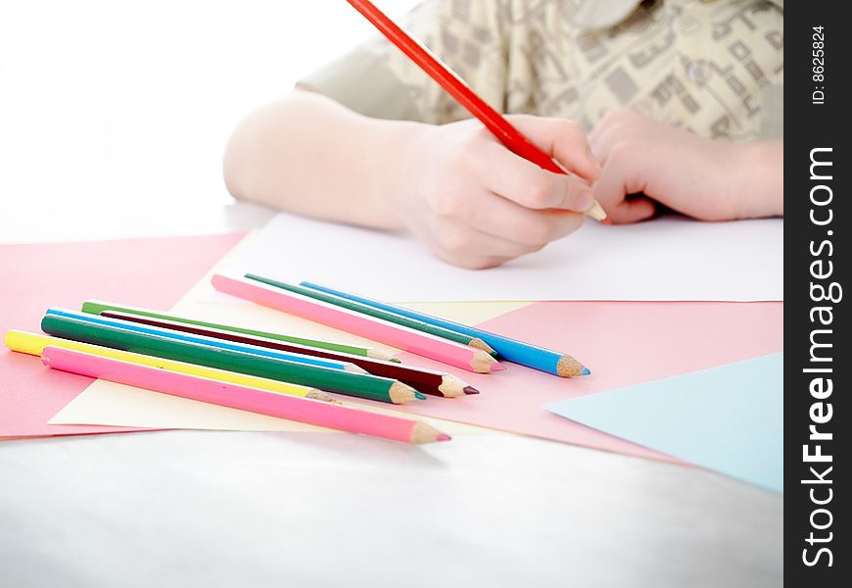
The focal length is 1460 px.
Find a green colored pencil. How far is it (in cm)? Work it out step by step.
Position in the image: (232, 359)
Edge pixels: (41, 323), (423, 397)
Size in the image = √((423 - 41)² + (397 - 323)²) = 389 px
Physical size ≈ 15.5 cm
Depth = focal length · physical size / size in the image = 1460 · 15.5 / 389 = 58.2 cm
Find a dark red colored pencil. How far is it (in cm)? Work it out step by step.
Position in the image: (365, 363)
Edge pixels: (101, 313), (477, 392)
Size in the image = √((477 - 101)² + (392 - 313)²) = 384 px
Physical size ≈ 15.2 cm
Depth = focal length · physical size / size in the image = 1460 · 15.2 / 384 = 57.8 cm
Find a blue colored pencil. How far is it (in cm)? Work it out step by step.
Position in the image: (206, 341)
Edge pixels: (47, 312), (361, 370)
Size in the image = √((361 - 47)² + (370 - 312)²) = 319 px
Physical size ≈ 13.1 cm
Depth = focal length · physical size / size in the image = 1460 · 13.1 / 319 = 60.0 cm
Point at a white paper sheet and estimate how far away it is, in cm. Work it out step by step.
Position in the image: (540, 272)
Edge pixels: (226, 265), (782, 265)
Size in the image = 782 - 226 = 556 px
Physical size ≈ 29.3 cm
Depth = focal length · physical size / size in the image = 1460 · 29.3 / 556 = 76.9 cm
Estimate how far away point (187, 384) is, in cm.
57.8
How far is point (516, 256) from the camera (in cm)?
76.0
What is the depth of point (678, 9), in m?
0.972
